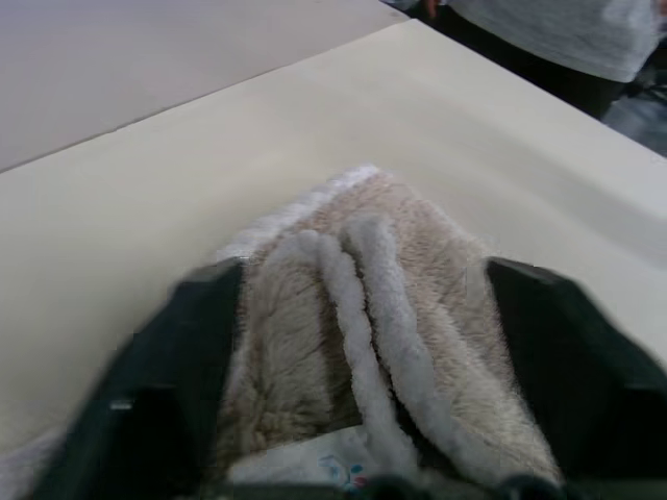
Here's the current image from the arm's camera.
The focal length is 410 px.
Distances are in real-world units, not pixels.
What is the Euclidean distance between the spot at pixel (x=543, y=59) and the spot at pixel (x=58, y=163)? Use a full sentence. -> The real-world distance between the spot at pixel (x=543, y=59) and the spot at pixel (x=58, y=163) is approximately 28.8 in.
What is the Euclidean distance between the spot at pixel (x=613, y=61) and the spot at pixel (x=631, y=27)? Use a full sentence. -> The real-world distance between the spot at pixel (x=613, y=61) and the spot at pixel (x=631, y=27) is approximately 1.9 in.
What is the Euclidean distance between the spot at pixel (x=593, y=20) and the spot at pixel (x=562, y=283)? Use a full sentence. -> The real-world distance between the spot at pixel (x=593, y=20) and the spot at pixel (x=562, y=283) is approximately 29.6 in.
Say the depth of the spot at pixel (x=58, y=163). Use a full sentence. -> Relative to the camera, the spot at pixel (x=58, y=163) sits at a depth of 7.4 in.
